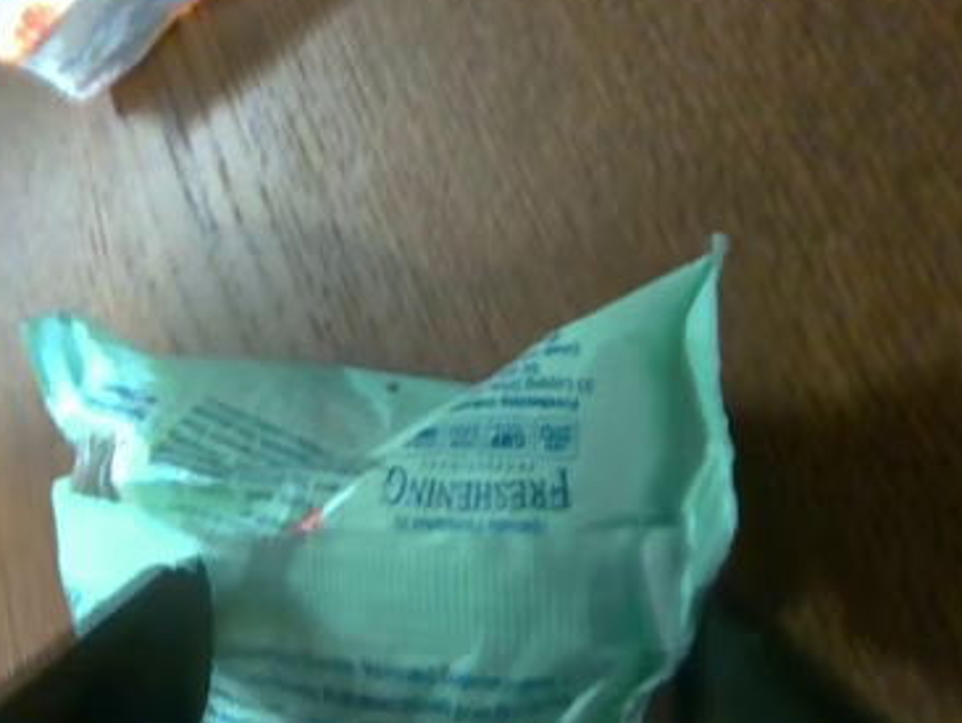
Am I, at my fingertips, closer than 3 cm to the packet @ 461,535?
yes
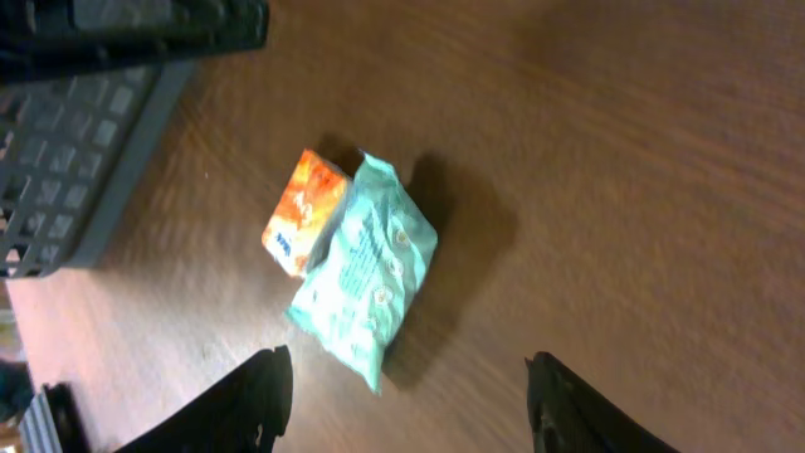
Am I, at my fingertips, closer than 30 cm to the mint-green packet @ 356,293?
yes
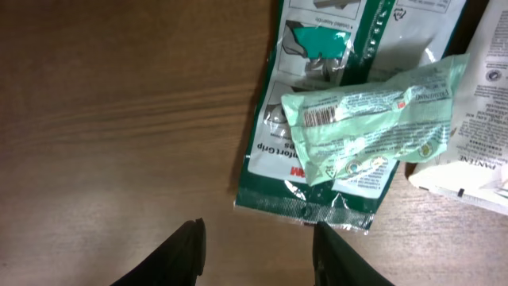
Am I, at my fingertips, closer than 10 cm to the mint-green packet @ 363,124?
no
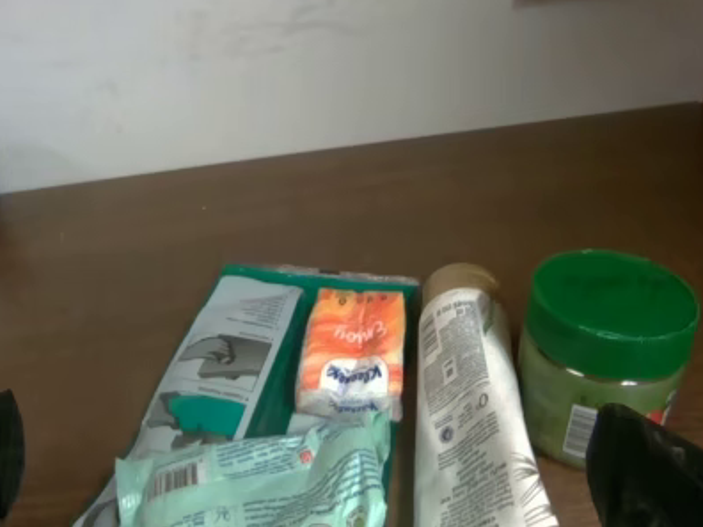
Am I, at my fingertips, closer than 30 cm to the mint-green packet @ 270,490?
yes
